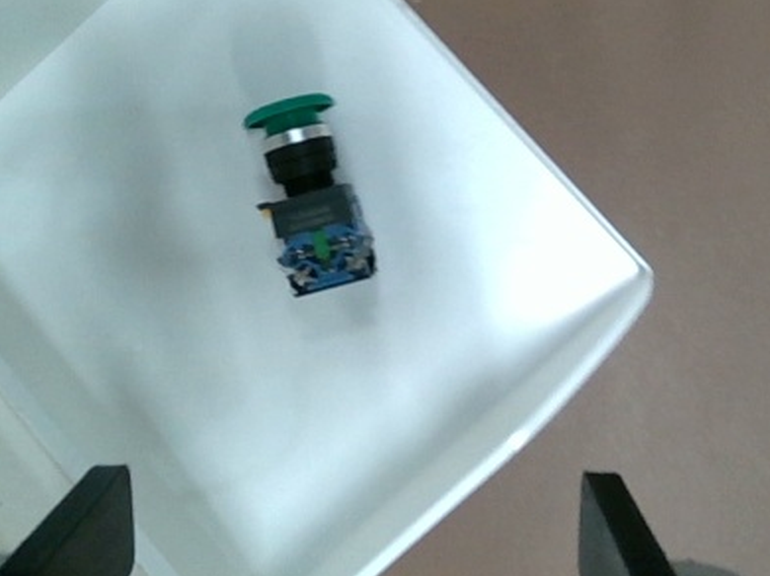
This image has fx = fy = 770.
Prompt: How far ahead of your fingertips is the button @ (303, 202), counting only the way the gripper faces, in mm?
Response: 151

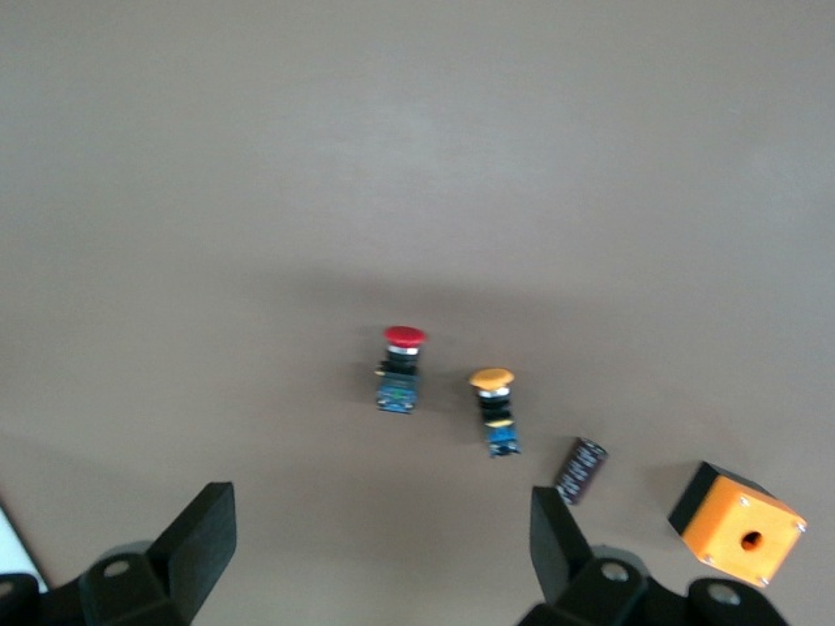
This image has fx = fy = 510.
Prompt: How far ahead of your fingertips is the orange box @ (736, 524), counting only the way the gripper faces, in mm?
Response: 281

